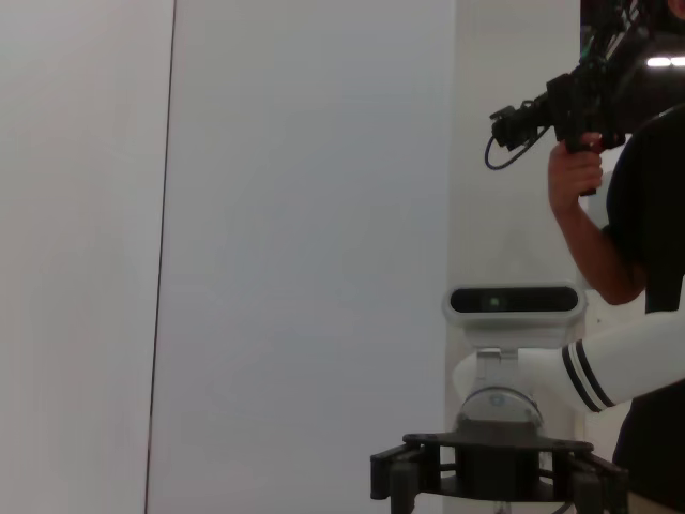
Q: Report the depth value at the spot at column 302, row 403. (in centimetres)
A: 81.2
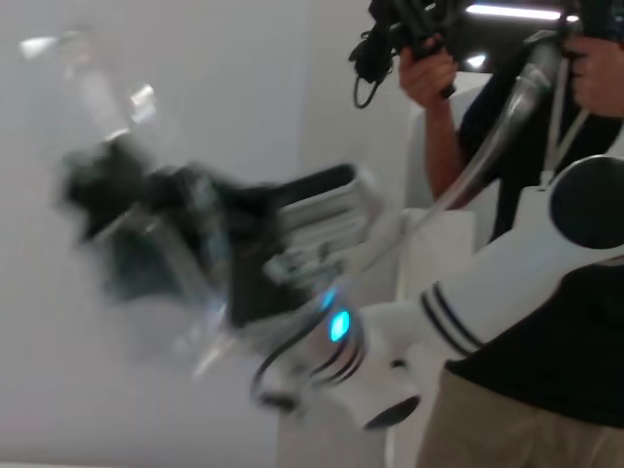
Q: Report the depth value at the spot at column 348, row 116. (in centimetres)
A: 173.6
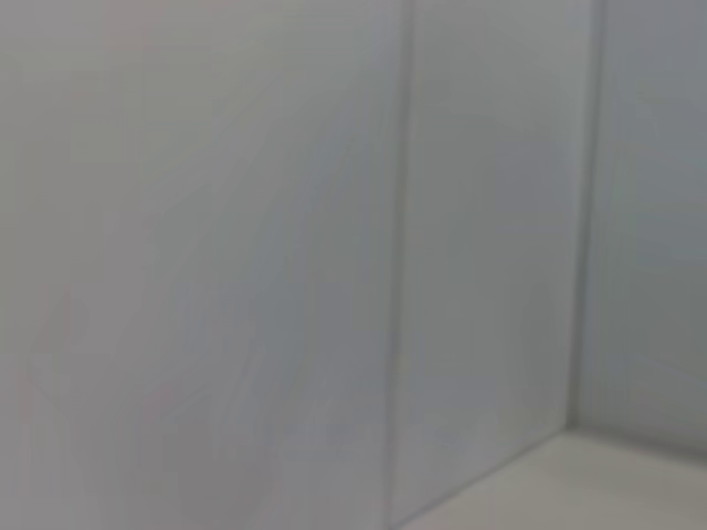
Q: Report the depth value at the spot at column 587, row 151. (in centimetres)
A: 74.4
